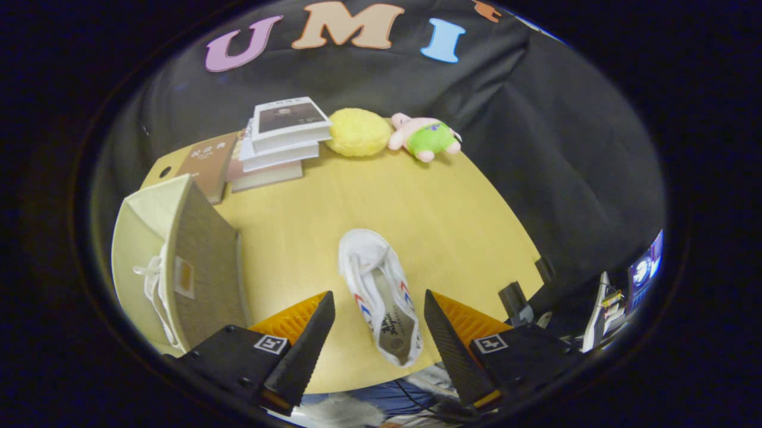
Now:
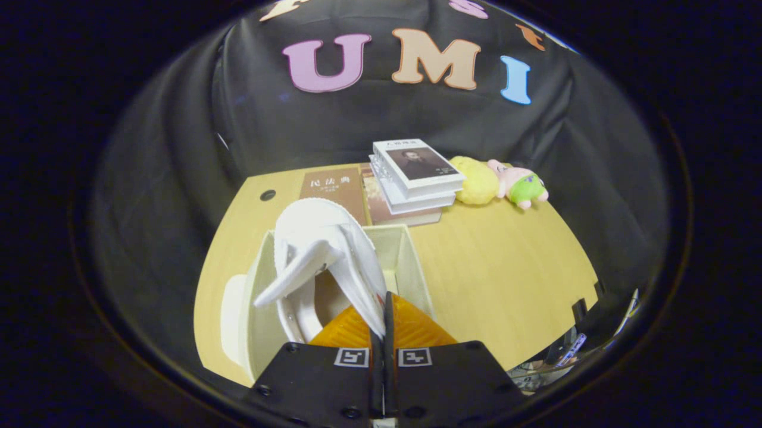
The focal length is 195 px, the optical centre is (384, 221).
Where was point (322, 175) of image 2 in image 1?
[205, 145]
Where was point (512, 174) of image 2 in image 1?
[413, 124]
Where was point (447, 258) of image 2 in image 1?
[299, 218]
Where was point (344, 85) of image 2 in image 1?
[247, 60]
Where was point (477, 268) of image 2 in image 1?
[337, 230]
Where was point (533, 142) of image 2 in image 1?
[460, 101]
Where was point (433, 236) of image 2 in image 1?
[289, 194]
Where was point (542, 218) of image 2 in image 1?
[455, 175]
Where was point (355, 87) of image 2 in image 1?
[259, 60]
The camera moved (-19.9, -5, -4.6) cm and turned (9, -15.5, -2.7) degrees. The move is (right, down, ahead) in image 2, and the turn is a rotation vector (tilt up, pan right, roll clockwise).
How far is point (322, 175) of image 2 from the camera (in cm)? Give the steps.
Same point in image 1: (205, 145)
Lens distortion: too large to triangulate
Depth by eye ~ 53.6 cm
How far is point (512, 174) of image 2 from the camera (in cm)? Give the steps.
Same point in image 1: (413, 124)
Lens distortion: too large to triangulate
Depth by eye ~ 53.1 cm
